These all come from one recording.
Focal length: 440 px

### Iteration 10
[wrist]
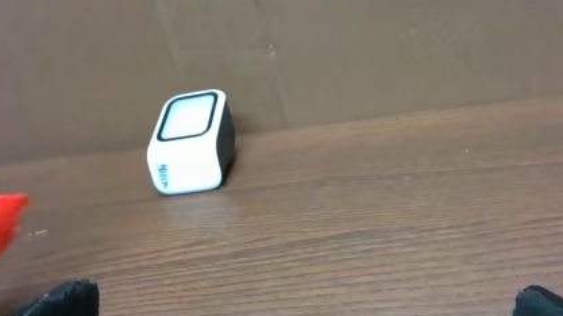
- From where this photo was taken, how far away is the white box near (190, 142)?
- Approximately 53.2 cm.
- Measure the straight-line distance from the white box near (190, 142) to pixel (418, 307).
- Close to 32.4 cm.
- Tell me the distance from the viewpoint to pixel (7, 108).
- 77.7 cm or so.
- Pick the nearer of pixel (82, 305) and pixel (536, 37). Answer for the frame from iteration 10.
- Should be pixel (82, 305).

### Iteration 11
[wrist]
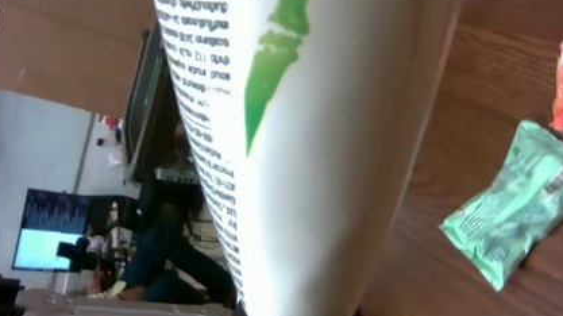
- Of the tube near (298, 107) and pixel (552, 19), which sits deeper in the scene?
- pixel (552, 19)
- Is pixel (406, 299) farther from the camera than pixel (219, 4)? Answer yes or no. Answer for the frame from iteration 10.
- No.
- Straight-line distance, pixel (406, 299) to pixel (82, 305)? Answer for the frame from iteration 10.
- roughly 27.9 cm
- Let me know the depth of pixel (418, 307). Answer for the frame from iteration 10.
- It's roughly 31.8 cm from the lens.
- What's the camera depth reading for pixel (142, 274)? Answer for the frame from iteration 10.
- Somewhere near 43.0 cm.
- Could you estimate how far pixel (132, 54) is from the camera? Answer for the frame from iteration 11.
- The camera is 82.2 cm from pixel (132, 54).
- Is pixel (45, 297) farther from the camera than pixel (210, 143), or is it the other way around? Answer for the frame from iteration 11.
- That would be pixel (45, 297).
